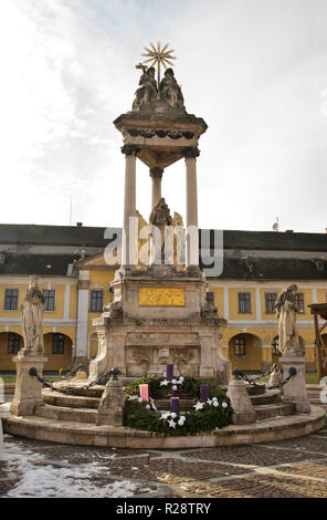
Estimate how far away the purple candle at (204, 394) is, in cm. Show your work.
Opposite edges: (204, 384), (204, 402)
Actual size ≈ 33.9 cm
Apparent size = 402 - 384 = 18 px
Focal length ≈ 440 px
Depth = focal length × actual size / apparent size = 440 × 33.9 / 18 = 828.7 cm
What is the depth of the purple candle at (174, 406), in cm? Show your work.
Opposite edges: (176, 397), (176, 414)
Actual size ≈ 30.4 cm
Apparent size = 414 - 397 = 17 px
Depth = focal length × actual size / apparent size = 440 × 30.4 / 17 = 786.8 cm
